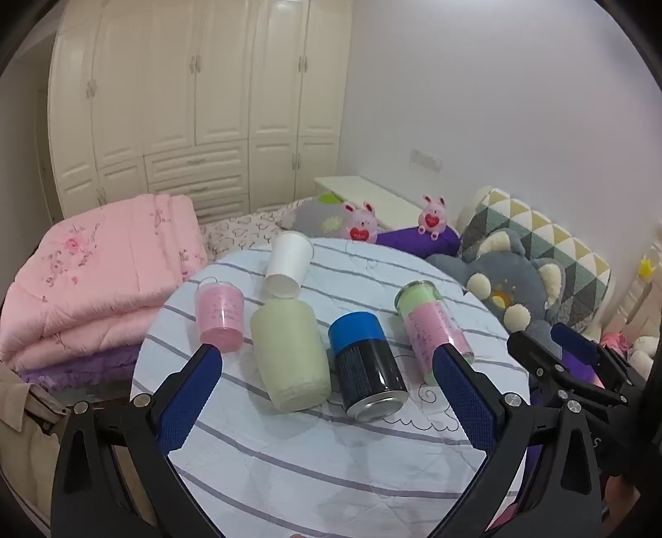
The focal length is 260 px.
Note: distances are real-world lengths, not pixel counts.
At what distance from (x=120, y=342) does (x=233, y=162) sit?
4.930ft

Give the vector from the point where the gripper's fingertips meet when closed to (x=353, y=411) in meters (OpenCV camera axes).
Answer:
(0.027, 0.095, 0.081)

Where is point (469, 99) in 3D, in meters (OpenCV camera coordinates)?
(0.720, -0.862, 0.907)

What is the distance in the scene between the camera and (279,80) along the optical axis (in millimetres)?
1451

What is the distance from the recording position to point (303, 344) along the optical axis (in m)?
0.24

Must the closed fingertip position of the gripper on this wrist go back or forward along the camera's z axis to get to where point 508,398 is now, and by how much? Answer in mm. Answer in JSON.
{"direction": "back", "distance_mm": 69}

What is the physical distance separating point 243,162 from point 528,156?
1.79 meters

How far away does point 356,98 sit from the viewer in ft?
5.33

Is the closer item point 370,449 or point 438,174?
point 370,449

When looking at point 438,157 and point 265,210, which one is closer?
point 438,157

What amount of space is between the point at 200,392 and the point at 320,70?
2.15 m

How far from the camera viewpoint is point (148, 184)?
140.9cm

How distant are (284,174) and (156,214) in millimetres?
1169

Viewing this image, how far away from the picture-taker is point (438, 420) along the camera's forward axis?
23.2 centimetres

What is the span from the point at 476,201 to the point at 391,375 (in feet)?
3.26

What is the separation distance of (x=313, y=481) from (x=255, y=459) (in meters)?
0.06

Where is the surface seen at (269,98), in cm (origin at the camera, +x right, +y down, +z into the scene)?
(-40.3, -125.8, 150.5)

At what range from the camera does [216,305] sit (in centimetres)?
27.6

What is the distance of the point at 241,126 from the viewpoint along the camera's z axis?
1.54 m

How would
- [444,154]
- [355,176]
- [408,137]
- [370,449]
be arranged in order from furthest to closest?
[355,176] → [408,137] → [444,154] → [370,449]

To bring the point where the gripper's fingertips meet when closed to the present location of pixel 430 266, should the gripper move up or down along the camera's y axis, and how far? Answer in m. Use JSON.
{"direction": "up", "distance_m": 0.046}

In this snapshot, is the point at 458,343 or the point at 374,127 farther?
the point at 374,127

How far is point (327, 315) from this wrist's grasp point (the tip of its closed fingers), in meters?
0.23

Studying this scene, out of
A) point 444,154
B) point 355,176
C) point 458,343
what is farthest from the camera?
point 355,176

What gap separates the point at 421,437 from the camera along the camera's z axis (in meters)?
0.21

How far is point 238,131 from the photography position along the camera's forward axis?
5.100 feet

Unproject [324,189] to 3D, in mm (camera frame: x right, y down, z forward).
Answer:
(-5, -540, 1614)
